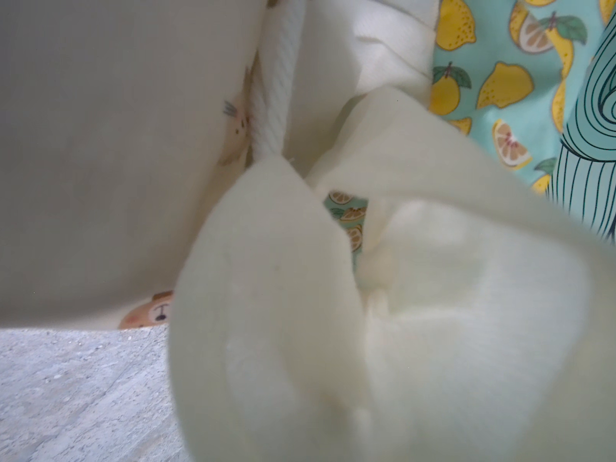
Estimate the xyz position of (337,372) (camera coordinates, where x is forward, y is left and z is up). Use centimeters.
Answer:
(8.6, -1.0, -4.5)

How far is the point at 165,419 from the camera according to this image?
0.650ft

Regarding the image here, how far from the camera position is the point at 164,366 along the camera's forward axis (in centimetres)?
18.5

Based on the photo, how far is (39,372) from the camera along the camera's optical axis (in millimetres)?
142

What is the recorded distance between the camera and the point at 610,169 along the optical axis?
16.48 inches

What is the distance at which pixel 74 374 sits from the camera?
0.153 m

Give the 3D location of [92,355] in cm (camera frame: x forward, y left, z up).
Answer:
(15.6, 12.2, -6.6)

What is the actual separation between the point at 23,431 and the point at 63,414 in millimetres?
15

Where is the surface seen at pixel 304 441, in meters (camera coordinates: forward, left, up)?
(0.065, 0.001, -0.050)

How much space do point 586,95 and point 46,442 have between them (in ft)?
2.627

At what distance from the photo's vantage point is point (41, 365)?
0.142 m

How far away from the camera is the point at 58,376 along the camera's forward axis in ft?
0.486

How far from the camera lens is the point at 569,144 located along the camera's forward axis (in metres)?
0.455

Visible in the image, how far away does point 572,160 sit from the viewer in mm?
452
